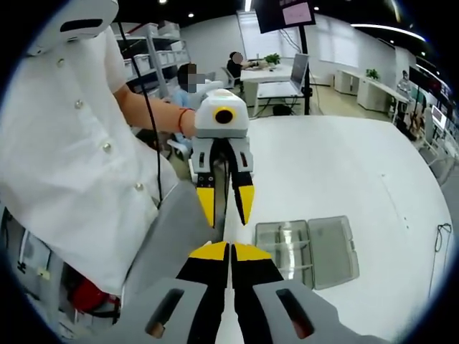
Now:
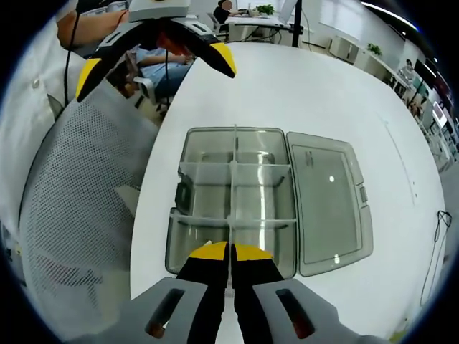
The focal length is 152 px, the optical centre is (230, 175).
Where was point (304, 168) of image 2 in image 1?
[317, 238]
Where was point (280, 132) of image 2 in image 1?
[304, 221]
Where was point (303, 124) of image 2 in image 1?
[317, 205]
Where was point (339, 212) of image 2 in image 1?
[337, 257]
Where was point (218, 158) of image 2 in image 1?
[269, 235]
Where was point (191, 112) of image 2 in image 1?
hidden
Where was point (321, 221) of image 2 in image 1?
[326, 264]
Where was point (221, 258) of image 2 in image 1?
on the gripper
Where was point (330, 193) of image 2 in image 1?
[331, 249]
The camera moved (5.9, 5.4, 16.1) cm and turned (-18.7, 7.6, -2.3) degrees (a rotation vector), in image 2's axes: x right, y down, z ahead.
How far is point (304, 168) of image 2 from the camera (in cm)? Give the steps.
Match in image 1: (317, 238)
Lens distortion: too large to triangulate
Depth: about 16.4 cm
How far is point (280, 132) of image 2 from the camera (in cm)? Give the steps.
Match in image 1: (304, 221)
Lens distortion: too large to triangulate
Depth: about 16.6 cm
